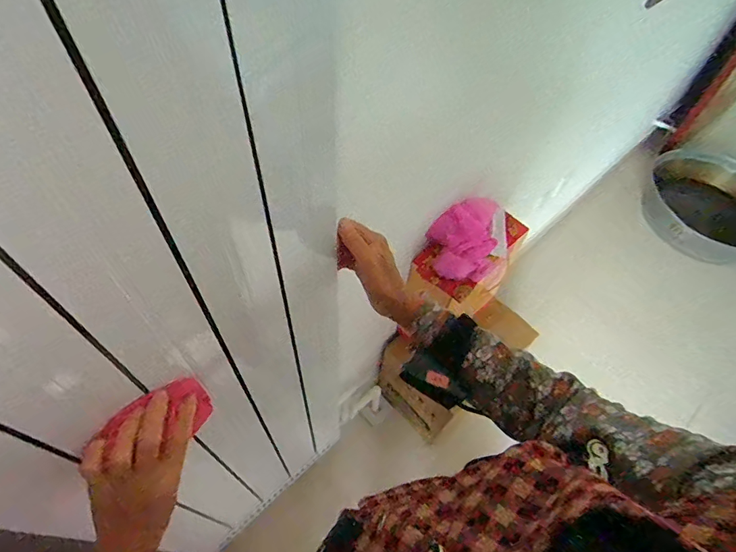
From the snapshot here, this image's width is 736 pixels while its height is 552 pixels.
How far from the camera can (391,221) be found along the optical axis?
1222 mm

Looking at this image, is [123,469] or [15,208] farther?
[123,469]

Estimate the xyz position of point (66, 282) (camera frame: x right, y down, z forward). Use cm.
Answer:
(-19.0, 0.4, 27.6)

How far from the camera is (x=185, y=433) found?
1.388 ft

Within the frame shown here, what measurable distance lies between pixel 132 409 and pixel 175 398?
39 mm

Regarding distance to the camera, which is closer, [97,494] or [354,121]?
[97,494]

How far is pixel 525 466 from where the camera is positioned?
29.2cm

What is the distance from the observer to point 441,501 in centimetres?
32.6

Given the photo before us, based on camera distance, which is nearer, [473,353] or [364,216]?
[473,353]

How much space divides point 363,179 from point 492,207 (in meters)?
0.352

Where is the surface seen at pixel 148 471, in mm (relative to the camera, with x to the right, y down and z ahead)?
(-198, 176, 396)

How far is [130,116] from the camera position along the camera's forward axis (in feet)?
0.843

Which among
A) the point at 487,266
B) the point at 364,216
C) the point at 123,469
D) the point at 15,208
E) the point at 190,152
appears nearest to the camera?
the point at 15,208

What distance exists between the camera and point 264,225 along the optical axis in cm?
38.2

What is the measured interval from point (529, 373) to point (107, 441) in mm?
396

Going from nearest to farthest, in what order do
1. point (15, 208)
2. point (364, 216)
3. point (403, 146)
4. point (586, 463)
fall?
point (15, 208), point (586, 463), point (403, 146), point (364, 216)

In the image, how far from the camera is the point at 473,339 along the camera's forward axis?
46.9 cm

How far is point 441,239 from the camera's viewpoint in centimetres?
95.1

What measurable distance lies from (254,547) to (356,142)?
964 mm

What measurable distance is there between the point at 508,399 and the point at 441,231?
552mm

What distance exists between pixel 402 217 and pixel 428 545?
1.020 m

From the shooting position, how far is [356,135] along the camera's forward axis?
1.089 metres

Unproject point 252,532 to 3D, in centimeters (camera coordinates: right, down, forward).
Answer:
(-25.3, 56.1, 95.7)
